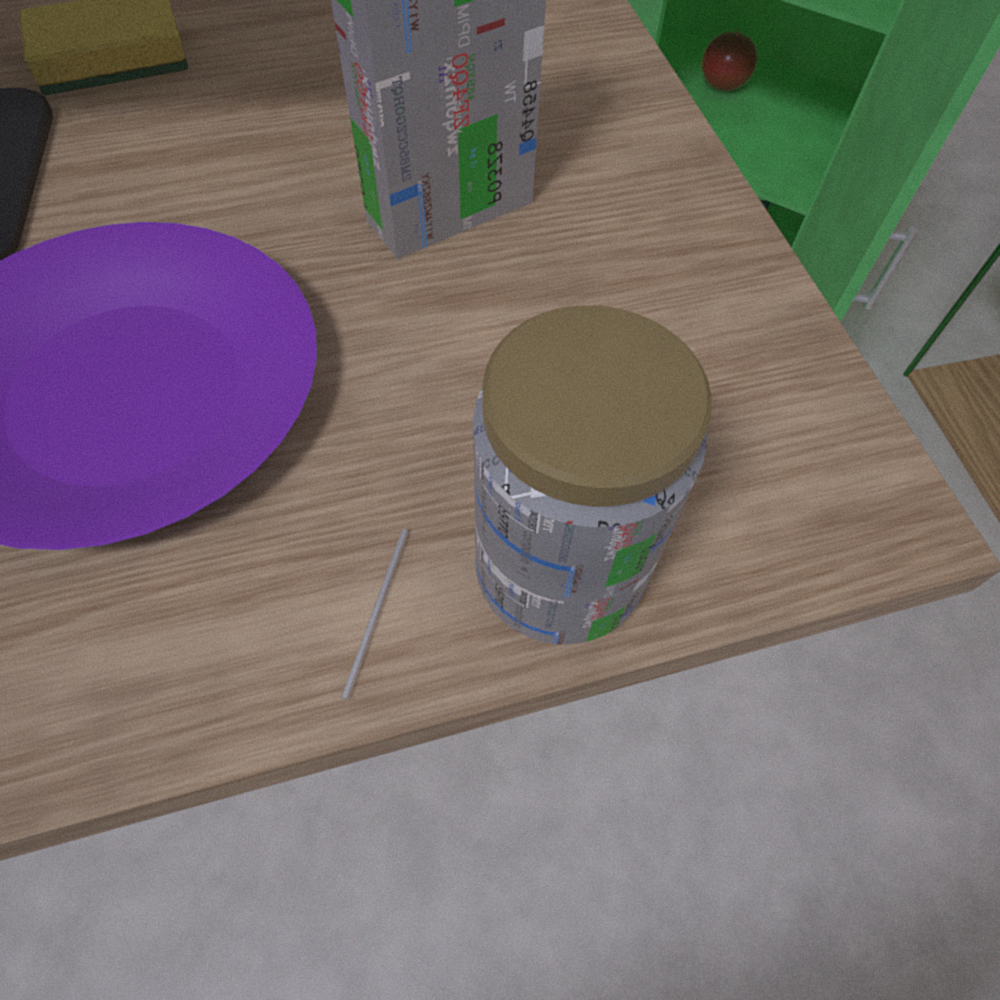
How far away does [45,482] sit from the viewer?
36.2cm

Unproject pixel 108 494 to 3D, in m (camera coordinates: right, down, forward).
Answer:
(-0.183, -0.003, 0.358)

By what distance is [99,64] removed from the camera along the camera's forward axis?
51.4cm

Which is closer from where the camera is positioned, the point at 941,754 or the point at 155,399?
the point at 155,399

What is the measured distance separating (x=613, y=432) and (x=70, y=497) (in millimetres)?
267

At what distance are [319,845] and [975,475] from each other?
1.065 metres

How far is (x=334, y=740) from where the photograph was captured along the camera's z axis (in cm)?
31.1

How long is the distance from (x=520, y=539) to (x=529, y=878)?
757 mm

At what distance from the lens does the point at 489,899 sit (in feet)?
2.864

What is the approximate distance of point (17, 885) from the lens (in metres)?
0.870

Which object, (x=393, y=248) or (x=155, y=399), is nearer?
(x=155, y=399)

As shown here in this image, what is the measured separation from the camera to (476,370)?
0.408 meters

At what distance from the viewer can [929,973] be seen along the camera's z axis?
84.6 cm

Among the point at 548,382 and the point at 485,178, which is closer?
the point at 548,382

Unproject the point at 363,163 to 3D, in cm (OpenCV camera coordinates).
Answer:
(-7.5, -18.4, 42.0)

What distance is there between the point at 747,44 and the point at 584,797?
110.8 centimetres

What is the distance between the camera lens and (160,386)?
1.290ft
